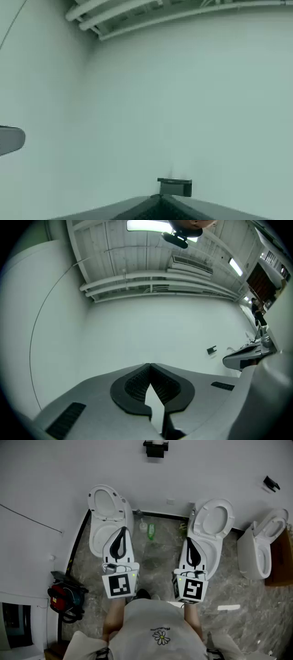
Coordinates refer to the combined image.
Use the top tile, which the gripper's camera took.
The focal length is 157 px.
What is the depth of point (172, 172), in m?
0.89
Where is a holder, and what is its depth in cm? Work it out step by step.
Location: (175, 187)
Edges: (160, 186), (191, 188)
Span in the image = √((191 − 160)² + (188 − 186)²) = 31 px
Actual span ≈ 16.9 cm
Distance = focal length × actual span / span in the image = 157 × 16.9 / 31 = 85.6 cm
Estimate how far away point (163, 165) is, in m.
0.92
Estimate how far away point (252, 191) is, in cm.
71.6
